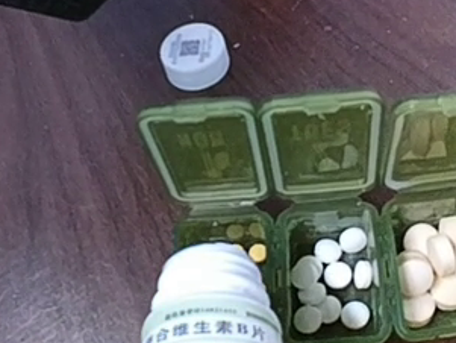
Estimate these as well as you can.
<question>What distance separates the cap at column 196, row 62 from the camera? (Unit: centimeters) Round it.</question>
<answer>19</answer>
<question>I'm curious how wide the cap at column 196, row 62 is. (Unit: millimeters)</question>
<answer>25</answer>
